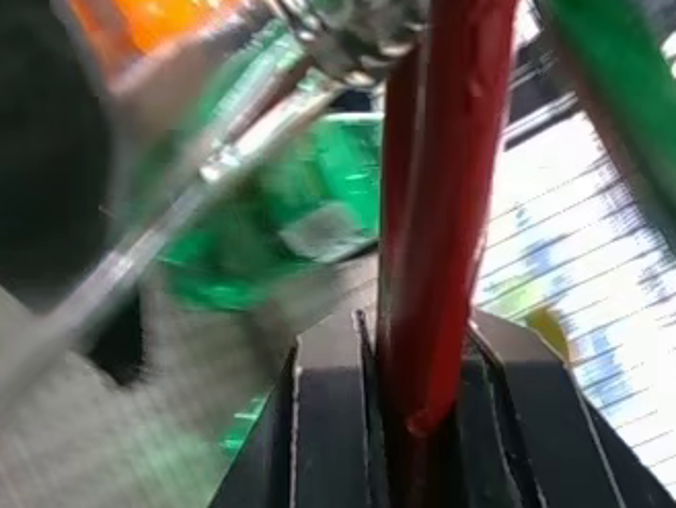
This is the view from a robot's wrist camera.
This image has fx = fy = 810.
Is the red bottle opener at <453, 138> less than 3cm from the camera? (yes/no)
No

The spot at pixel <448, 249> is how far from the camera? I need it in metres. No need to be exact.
0.07m

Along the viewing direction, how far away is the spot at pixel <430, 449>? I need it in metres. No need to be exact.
0.07m

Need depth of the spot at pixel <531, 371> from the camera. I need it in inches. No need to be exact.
3in

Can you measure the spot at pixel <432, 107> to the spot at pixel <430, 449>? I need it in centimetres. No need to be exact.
3cm

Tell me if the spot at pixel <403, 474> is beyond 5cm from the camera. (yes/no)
Yes

